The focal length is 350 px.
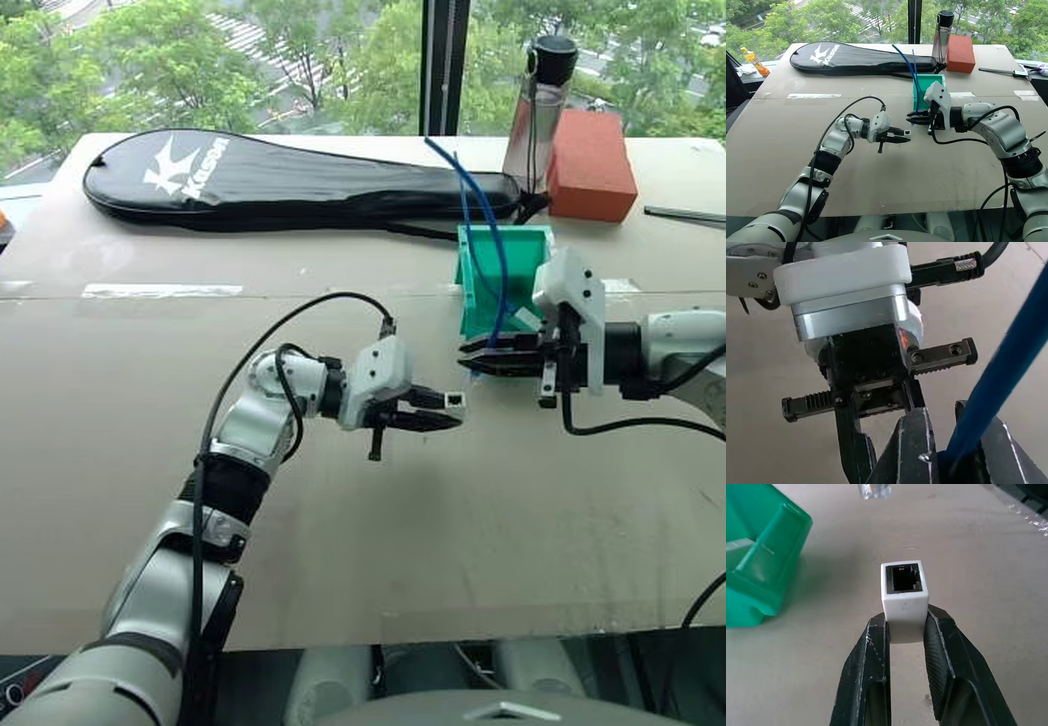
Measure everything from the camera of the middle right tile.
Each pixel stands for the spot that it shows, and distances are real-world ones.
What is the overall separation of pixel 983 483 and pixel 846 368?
10.8 cm

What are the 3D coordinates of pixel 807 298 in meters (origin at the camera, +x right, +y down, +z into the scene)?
(-0.033, -0.027, 0.150)

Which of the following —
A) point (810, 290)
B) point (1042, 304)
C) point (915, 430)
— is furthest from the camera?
point (810, 290)

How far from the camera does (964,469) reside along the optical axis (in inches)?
2.90

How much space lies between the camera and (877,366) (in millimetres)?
165

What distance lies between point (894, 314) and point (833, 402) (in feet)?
0.166

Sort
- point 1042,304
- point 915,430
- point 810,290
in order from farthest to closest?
point 810,290, point 915,430, point 1042,304

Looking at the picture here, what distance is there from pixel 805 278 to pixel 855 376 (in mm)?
48

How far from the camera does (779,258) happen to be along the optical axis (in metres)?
0.205

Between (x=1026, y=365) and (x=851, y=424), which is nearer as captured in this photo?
(x=1026, y=365)

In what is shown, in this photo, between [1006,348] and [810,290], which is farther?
[810,290]

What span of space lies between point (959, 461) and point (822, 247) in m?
0.146

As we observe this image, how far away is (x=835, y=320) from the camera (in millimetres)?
156

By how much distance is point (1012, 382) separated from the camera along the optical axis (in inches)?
2.37

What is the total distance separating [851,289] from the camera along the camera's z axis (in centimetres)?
15.0

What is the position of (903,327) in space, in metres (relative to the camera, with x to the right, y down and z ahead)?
(0.008, -0.017, 0.171)

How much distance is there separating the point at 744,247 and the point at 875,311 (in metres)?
0.100

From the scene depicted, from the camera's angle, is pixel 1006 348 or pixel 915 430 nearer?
pixel 1006 348

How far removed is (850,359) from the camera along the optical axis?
0.535 feet

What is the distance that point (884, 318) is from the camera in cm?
15.8

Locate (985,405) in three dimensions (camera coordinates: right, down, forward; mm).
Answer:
(19, 8, 66)

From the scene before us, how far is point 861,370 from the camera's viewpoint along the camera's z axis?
165 mm
